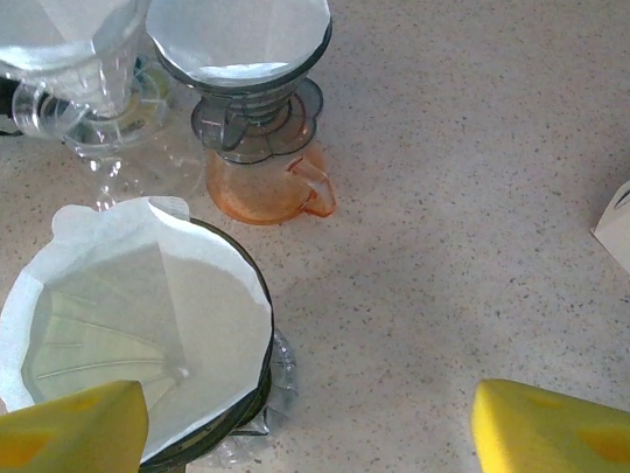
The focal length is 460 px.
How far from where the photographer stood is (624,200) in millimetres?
360

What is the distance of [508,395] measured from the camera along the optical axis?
0.081 meters

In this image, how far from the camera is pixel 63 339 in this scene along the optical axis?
0.193 m

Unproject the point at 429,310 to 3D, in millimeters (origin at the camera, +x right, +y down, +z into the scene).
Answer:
(90, 58, 362)

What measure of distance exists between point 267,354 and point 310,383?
0.179m

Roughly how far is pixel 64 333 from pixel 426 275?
10.58 inches

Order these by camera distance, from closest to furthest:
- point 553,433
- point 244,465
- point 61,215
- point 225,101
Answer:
1. point 553,433
2. point 61,215
3. point 225,101
4. point 244,465

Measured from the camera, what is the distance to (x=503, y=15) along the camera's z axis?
0.504m

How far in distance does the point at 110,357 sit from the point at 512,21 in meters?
0.516

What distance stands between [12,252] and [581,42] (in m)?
0.595

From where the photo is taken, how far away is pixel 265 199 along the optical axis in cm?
35.9

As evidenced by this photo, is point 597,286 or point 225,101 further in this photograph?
point 597,286

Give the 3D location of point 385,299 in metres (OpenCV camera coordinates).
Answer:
(0.056, 0.050, 0.366)

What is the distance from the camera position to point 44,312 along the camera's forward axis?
185mm

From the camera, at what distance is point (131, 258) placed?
0.666 ft

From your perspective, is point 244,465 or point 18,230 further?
point 18,230

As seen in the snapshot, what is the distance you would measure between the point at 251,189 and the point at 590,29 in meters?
0.419

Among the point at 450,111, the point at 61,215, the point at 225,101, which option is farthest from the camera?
the point at 450,111

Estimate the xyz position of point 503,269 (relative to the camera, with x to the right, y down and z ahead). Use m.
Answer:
(0.153, 0.027, 0.376)

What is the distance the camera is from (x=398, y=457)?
1.038 feet

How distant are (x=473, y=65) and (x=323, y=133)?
0.177 meters

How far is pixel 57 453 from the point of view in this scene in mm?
63

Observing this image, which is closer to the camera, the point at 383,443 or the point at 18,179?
the point at 383,443
